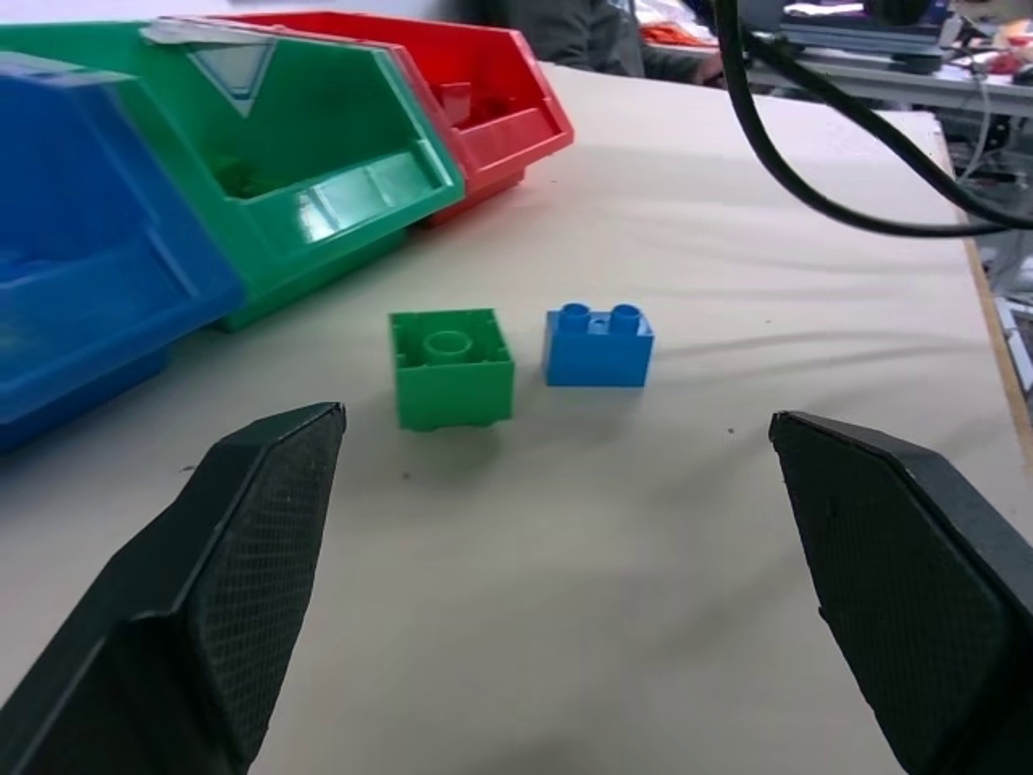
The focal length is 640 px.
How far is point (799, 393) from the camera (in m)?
0.204
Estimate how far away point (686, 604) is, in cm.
13.1
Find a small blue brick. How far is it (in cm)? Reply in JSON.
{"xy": [601, 346], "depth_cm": 19.3}
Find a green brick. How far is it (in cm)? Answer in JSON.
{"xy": [451, 367], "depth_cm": 16.4}
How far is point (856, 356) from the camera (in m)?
0.226
